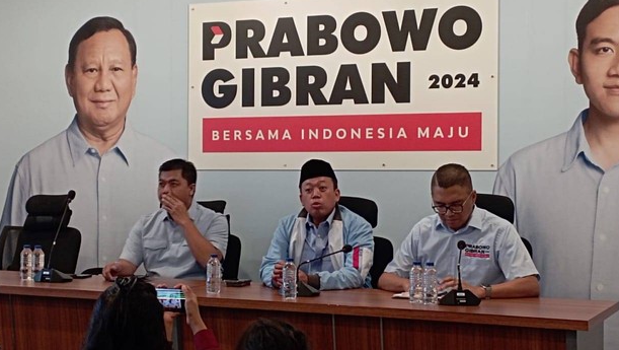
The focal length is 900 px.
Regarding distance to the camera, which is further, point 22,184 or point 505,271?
point 22,184

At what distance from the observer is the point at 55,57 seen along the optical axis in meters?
5.87

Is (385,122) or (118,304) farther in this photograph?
(385,122)

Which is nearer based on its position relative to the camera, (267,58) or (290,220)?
(290,220)

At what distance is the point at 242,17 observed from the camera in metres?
5.35

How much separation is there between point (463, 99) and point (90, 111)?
244cm

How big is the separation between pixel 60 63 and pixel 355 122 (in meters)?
2.07

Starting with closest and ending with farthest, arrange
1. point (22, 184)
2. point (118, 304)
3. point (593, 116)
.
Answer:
point (118, 304)
point (593, 116)
point (22, 184)

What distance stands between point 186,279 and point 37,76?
7.09 ft

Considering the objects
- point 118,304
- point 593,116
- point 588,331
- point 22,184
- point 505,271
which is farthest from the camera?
point 22,184

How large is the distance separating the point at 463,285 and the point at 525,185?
4.73 ft

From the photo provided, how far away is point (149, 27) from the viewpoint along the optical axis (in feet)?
18.3

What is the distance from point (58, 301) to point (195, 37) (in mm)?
2081

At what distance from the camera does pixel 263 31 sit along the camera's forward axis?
5311 millimetres

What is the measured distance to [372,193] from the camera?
16.7 feet

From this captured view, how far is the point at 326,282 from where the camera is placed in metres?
3.99

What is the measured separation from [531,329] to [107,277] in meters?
2.13

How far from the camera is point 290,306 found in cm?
353

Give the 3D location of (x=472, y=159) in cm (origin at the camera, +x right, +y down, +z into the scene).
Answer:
(89, -8, 489)

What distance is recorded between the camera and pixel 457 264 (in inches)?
157

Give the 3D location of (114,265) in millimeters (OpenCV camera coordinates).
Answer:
(-960, 445, 4418)

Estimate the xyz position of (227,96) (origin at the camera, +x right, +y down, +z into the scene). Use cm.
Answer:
(-49, -47, 539)

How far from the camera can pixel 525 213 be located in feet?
15.9
